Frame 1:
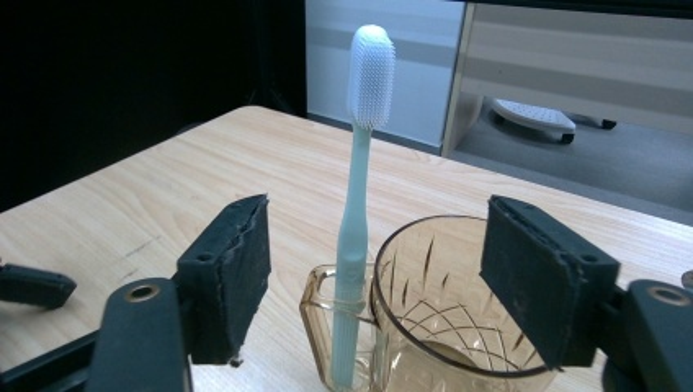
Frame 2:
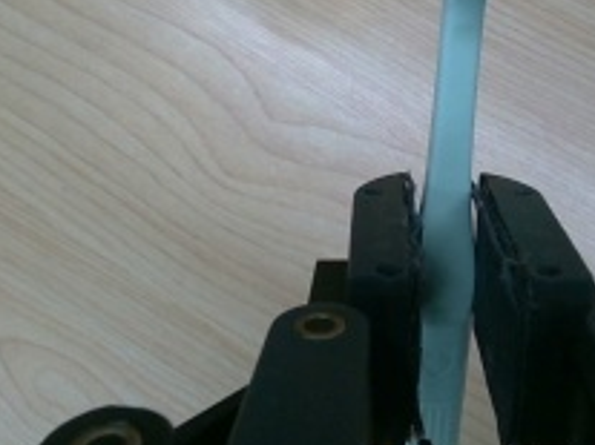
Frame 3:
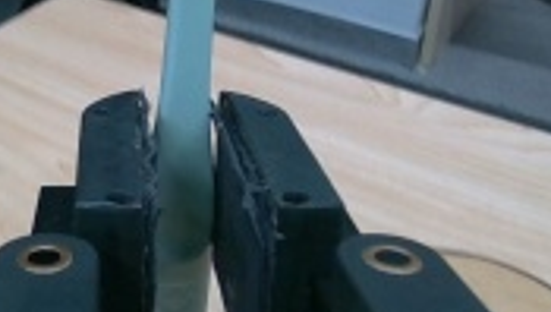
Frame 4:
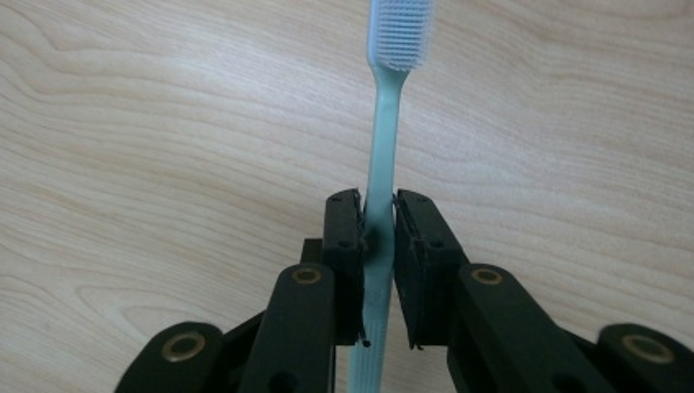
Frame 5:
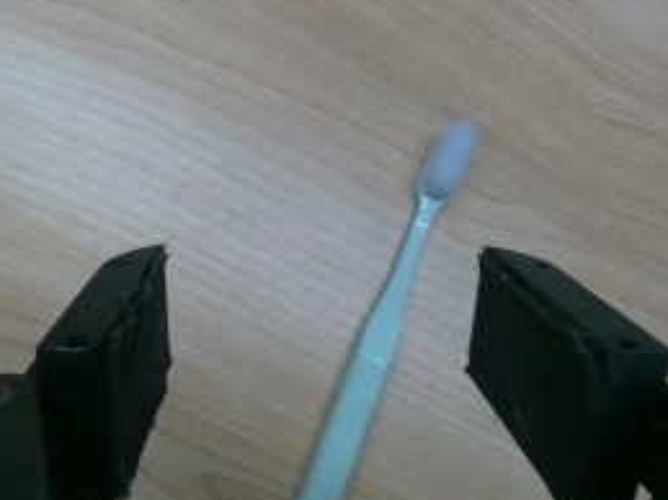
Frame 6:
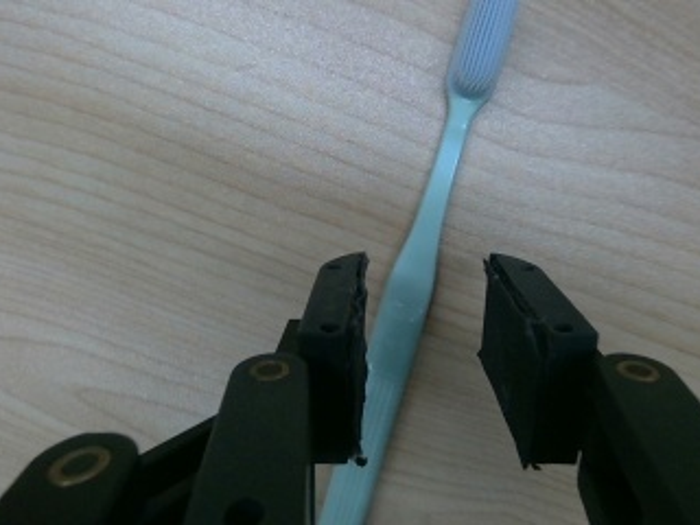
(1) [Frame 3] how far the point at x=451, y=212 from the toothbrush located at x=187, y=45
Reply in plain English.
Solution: roughly 31 centimeters
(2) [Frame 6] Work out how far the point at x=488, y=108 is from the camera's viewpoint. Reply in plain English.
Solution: Roughly 12 centimeters.
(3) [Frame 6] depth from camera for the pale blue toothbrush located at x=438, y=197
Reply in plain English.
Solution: Roughly 12 centimeters.
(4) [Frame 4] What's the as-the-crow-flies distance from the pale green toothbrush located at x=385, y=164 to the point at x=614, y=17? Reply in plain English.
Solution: Approximately 14 centimeters.
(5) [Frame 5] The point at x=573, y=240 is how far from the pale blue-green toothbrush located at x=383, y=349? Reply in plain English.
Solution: Around 8 centimeters, point to point.
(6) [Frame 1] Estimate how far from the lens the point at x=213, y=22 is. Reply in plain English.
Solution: About 135 centimeters.
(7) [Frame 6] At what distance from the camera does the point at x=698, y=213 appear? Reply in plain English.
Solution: Close to 12 centimeters.
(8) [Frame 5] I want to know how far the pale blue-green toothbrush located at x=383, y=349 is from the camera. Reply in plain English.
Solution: I'd say 19 centimeters.
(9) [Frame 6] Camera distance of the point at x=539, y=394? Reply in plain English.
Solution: Its depth is about 7 centimeters.
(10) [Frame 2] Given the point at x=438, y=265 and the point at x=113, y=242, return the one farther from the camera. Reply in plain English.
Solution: The point at x=113, y=242 is further away.
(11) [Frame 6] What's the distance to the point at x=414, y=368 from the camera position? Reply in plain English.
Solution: Somewhere near 13 centimeters.
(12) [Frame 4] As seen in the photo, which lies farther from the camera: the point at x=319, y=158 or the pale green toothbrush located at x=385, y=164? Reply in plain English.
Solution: The point at x=319, y=158, by depth.
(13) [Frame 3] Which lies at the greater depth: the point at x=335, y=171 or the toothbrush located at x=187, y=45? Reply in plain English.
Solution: That's the point at x=335, y=171.
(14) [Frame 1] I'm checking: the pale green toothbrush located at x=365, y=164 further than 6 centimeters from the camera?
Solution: Yes
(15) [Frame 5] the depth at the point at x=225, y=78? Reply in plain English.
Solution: It's roughly 19 centimeters from the lens.
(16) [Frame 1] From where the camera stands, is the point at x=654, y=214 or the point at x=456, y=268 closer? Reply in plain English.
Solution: The point at x=456, y=268 is nearer.
